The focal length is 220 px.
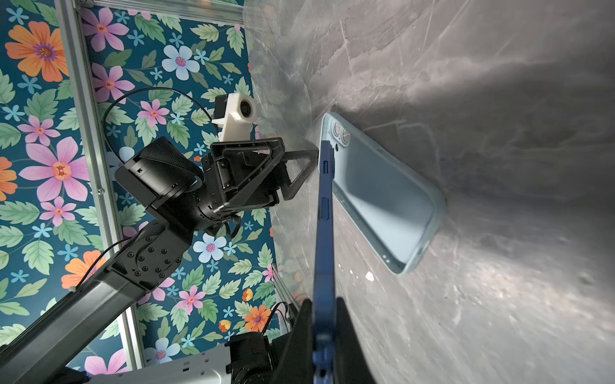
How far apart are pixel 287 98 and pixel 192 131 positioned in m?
0.42

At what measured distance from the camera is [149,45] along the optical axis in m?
0.57

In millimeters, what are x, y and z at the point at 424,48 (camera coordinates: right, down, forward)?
(61, -76, 127)

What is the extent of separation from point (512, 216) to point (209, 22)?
81.2 centimetres

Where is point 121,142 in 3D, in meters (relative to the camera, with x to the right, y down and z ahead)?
(-0.525, -0.105, 0.564)

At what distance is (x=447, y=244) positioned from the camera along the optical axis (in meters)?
0.13

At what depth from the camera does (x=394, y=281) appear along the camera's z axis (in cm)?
18.0

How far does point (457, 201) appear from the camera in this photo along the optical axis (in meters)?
0.12

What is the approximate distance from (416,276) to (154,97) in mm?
738

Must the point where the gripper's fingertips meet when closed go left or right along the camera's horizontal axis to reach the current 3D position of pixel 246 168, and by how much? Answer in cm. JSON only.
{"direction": "left", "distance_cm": 8.7}

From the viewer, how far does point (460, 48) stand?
11.0 cm

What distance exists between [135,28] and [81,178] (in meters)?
0.38

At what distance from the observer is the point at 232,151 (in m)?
0.23

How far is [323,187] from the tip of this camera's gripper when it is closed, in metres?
0.06

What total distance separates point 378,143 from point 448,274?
98 mm

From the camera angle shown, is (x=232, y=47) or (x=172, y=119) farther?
(x=232, y=47)

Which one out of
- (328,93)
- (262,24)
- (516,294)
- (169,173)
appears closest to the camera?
(516,294)

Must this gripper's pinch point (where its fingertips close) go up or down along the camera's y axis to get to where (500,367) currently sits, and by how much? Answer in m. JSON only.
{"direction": "down", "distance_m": 0.040}

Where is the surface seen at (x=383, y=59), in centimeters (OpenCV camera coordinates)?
(4.6, -8.6, 15.7)

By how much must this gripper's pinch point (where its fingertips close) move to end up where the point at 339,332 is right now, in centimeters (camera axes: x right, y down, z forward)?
(0.7, -0.5, -2.3)

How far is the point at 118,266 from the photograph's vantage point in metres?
0.26

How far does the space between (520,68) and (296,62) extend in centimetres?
26.9

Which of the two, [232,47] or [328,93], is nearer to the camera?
[328,93]

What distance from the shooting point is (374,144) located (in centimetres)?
17.8

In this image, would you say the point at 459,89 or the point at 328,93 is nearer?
the point at 459,89

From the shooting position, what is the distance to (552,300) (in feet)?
0.30

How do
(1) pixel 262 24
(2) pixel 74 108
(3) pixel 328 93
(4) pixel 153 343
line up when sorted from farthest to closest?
(4) pixel 153 343 → (2) pixel 74 108 → (1) pixel 262 24 → (3) pixel 328 93
